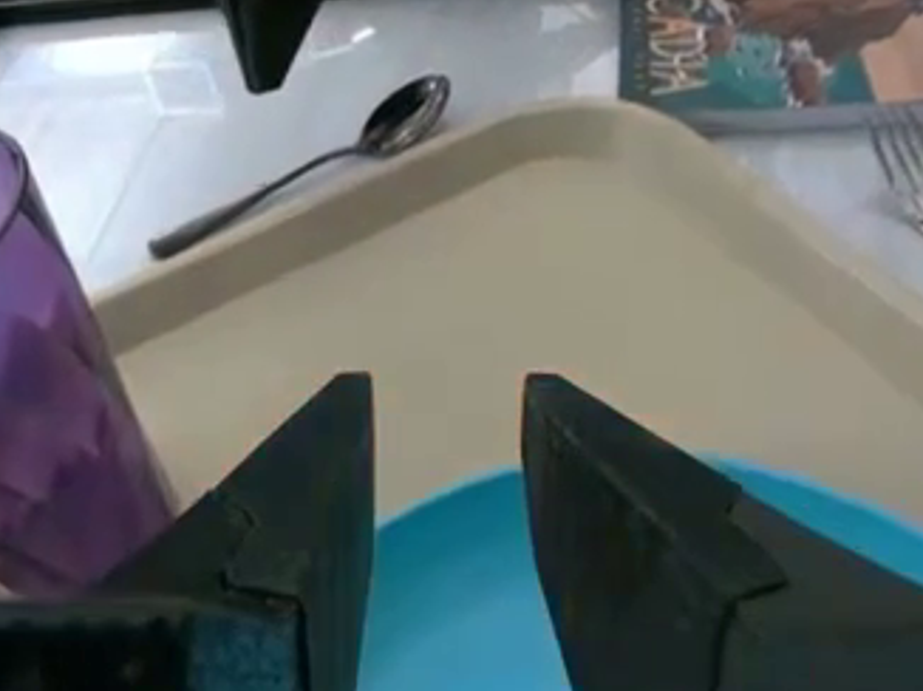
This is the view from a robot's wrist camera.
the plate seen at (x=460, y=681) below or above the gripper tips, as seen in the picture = below
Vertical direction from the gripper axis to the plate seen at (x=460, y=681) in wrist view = down
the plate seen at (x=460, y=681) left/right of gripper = right
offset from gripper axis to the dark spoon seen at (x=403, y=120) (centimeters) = right 0.9, down 4.5
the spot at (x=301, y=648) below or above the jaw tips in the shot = below
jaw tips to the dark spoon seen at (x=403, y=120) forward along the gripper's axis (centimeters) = 38.7
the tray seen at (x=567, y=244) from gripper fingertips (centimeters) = 30.2
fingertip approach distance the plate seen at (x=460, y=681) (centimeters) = 11.4
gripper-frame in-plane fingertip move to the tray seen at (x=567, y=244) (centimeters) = right 7.7, down 7.8
